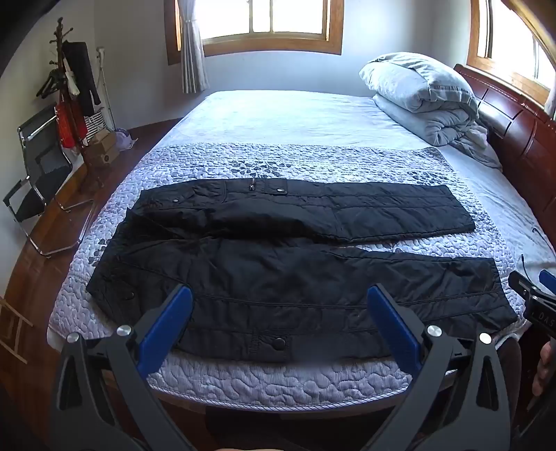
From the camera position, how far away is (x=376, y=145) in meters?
0.745

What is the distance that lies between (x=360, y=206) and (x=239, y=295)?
1.077 feet

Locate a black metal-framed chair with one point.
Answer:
(42,172)

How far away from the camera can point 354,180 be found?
55.5cm

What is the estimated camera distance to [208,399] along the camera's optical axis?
0.223m

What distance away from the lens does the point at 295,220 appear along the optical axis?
0.398 meters

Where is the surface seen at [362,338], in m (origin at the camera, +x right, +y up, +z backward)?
(0.123, -0.155, -0.276)

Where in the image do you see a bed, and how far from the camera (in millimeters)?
(278, 115), 951 millimeters

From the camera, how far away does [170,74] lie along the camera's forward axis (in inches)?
60.53

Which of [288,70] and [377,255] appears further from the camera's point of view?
[288,70]

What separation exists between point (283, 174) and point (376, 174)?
0.921 ft

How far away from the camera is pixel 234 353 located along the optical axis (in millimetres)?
262

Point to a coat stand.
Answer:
[66,97]

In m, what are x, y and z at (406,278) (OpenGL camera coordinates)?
(0.230, -0.081, -0.338)

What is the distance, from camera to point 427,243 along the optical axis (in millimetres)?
392

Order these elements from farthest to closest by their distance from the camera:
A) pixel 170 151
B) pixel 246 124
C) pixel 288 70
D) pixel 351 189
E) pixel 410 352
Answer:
pixel 288 70 → pixel 246 124 → pixel 170 151 → pixel 351 189 → pixel 410 352

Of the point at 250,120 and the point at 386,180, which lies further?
the point at 250,120

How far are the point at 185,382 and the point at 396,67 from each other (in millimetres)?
1662

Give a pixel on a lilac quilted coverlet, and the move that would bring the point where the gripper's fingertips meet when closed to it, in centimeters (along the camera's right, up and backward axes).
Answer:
(296, 163), offset (5.2, 23.8, -47.7)

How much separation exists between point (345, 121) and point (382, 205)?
67.5cm

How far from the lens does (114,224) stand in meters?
0.421
